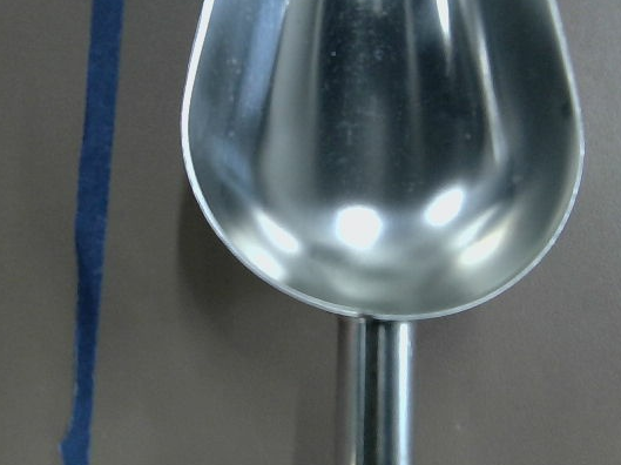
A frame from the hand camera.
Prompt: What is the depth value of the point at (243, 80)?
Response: 13.6 centimetres

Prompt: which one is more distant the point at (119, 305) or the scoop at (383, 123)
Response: the point at (119, 305)

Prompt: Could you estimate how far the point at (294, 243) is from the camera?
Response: 13.1 centimetres

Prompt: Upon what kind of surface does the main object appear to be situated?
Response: A plain, dull greyish-brown surface

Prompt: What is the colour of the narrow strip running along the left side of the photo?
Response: Dark blue

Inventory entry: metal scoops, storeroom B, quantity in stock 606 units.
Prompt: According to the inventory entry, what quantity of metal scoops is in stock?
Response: The inventory entry states that 606 units are in stock.

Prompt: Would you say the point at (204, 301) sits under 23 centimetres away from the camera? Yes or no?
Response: yes

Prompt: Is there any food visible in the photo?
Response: No, there is no food visible in the photo.

